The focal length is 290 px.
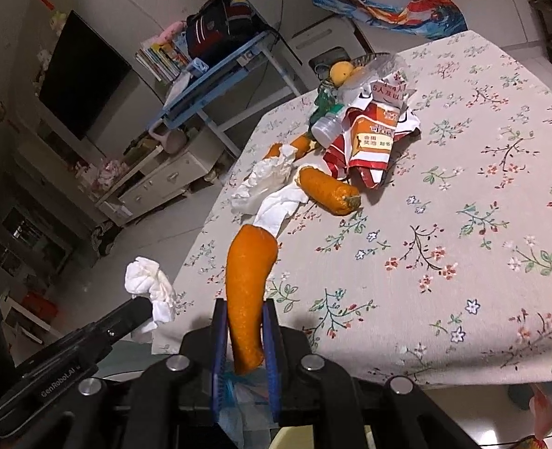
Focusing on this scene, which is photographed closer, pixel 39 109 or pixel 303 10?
pixel 303 10

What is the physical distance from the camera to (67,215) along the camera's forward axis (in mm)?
3553

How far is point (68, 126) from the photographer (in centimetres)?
209.4

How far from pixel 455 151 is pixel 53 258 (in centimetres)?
502.3

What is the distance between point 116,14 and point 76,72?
0.65 m

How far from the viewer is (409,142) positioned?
26.7 centimetres

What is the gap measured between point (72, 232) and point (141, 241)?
2.63 m

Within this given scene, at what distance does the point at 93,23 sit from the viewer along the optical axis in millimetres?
1322

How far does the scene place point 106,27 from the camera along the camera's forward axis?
1353mm

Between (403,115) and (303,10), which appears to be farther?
(303,10)

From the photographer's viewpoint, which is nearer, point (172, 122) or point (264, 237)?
point (264, 237)

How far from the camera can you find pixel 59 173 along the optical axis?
2.97 m

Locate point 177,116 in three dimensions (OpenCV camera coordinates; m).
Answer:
(-0.500, -0.572, 1.351)

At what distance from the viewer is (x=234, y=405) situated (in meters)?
0.36

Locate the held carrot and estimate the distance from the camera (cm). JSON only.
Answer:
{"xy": [246, 290], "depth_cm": 11.4}

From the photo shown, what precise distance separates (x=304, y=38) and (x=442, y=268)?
128.4 centimetres

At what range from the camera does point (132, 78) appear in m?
1.70

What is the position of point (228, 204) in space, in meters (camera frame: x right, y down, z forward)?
(-0.069, -0.029, 0.413)
